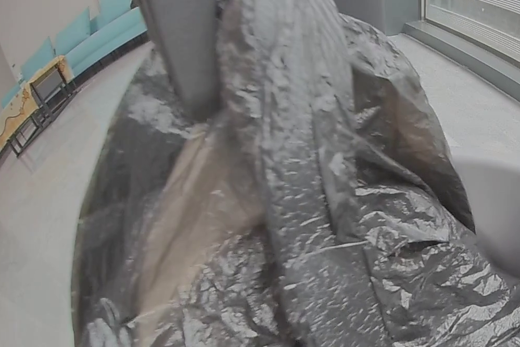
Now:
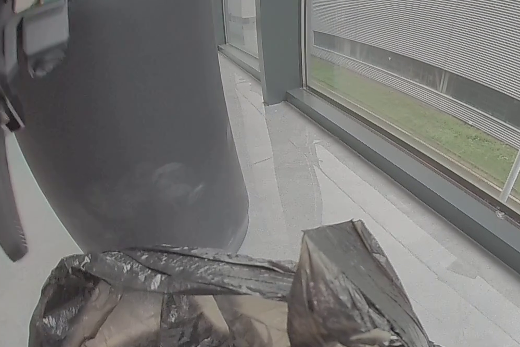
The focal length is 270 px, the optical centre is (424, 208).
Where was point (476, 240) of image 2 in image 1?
out of view
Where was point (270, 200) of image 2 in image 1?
hidden
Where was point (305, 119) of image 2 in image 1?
[426, 49]
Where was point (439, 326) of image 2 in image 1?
out of view
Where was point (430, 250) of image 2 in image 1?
out of view
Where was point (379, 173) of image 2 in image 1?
[513, 102]
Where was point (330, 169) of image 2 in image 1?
[463, 93]
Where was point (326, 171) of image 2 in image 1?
[458, 95]
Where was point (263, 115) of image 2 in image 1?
hidden
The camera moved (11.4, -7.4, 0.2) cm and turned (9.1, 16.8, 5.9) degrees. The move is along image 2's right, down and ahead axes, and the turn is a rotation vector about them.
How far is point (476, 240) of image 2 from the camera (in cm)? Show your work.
Same point in image 1: out of view, so can't triangulate
Depth by eye ~ 53.6 cm
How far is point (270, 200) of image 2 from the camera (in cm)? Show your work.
Same point in image 1: hidden, so can't triangulate
Depth by eye ~ 52.8 cm
